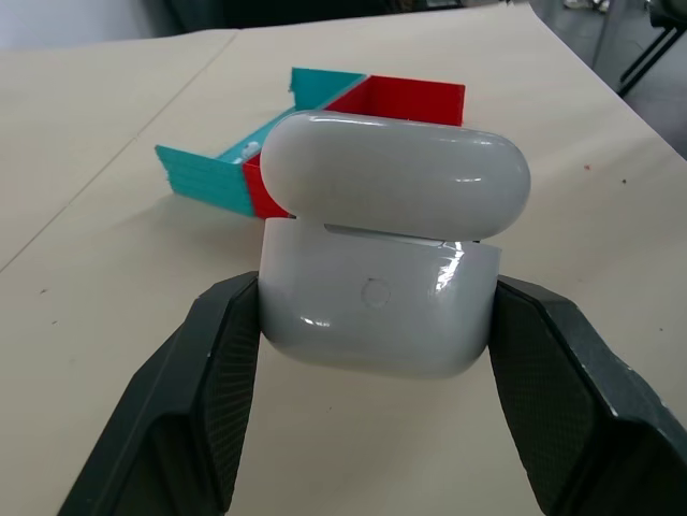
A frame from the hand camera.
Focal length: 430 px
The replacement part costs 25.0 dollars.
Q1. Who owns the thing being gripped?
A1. The photo can't tell me who owns it.

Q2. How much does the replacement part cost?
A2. The replacement part costs 25.0 dollars.

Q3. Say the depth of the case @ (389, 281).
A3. roughly 3.3in

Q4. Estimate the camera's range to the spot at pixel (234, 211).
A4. roughly 11.4in

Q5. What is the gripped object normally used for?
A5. Storing and charging wireless earbuds.

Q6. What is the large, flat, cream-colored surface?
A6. A tabletop.

